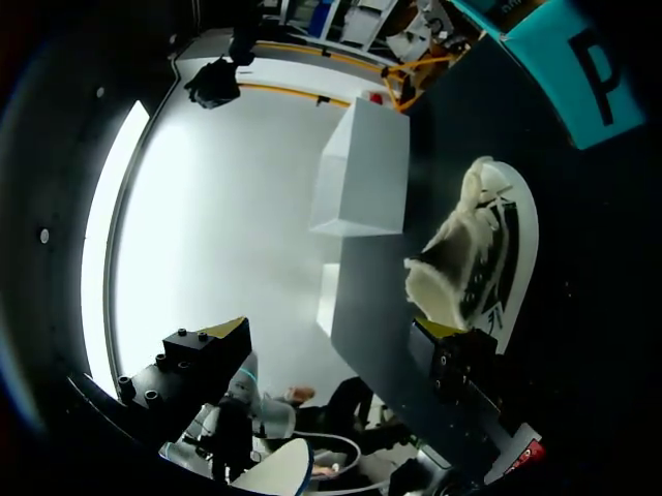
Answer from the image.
Depth of point (x=501, y=175) from the viewer?
About 0.161 meters
Please report the distance between the lens and the shoe located at (x=476, y=258).
About 0.157 meters
What distance is point (x=336, y=100) from the camera at?
About 1.246 meters
In this photo, does point (x=325, y=175) lie less than 2 meters from the point the shot was taken from?
Yes
For this image, is point (x=230, y=98) less than 1.8 meters away from the camera?
Yes
Distance of point (x=306, y=221) from the lens?
About 1.703 meters
I'd like the distance from the camera to point (x=271, y=71).
About 1.631 meters
